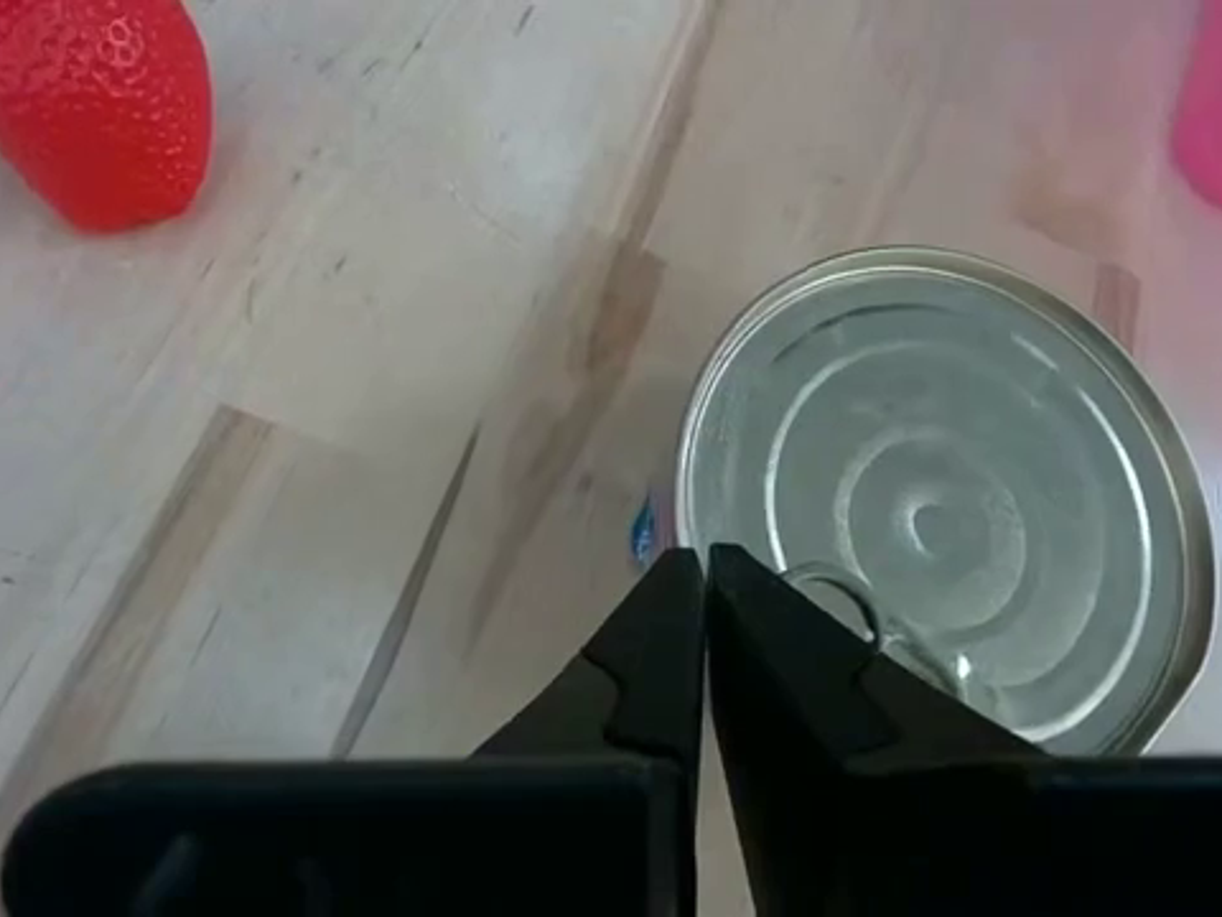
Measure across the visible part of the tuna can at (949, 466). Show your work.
Actual size ≈ 8.1 cm
Endpoints: (725, 339), (1212, 615)
Size in the image = √((1212 - 725)² + (615 - 339)²) = 560 px
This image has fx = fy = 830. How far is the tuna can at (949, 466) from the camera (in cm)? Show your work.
Distance from the camera = focal length × actual size / size in the image = 830 × 8.1 / 560 = 12.0 cm
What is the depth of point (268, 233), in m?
0.16
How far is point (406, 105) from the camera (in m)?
0.17
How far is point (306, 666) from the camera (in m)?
0.14
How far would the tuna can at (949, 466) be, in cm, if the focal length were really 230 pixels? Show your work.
Distance from the camera = focal length × actual size / size in the image = 230 × 8.1 / 560 = 3.3 cm
